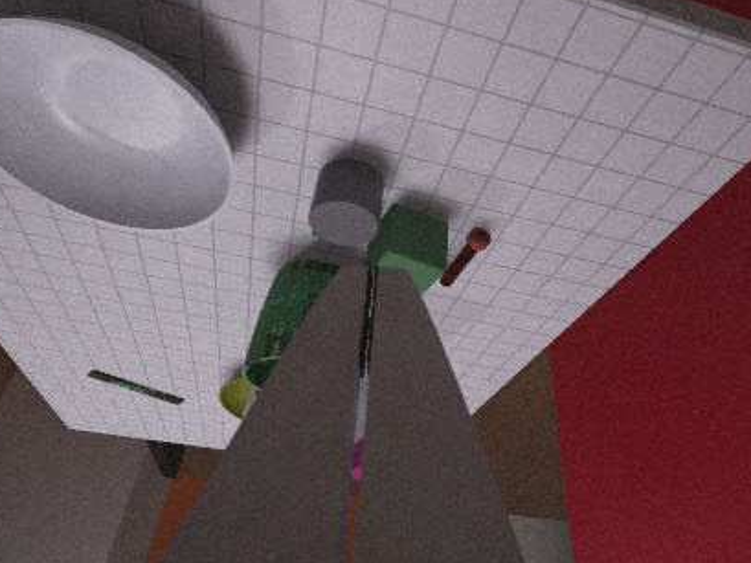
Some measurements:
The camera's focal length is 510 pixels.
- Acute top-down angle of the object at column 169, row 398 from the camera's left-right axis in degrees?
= 42
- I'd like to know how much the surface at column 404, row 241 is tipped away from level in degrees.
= 90
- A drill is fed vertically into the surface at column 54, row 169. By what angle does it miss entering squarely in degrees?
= 54
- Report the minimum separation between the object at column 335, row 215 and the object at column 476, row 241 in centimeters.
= 6.5
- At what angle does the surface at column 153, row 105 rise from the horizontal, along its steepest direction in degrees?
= 0
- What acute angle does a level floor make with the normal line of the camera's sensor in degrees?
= 33
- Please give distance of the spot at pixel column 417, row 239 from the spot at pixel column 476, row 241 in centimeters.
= 4.2
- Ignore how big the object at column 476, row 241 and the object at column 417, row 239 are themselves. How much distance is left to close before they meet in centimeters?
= 1.5
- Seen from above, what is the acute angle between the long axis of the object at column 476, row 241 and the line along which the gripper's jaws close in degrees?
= 71
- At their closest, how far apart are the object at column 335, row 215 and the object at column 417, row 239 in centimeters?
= 1.0
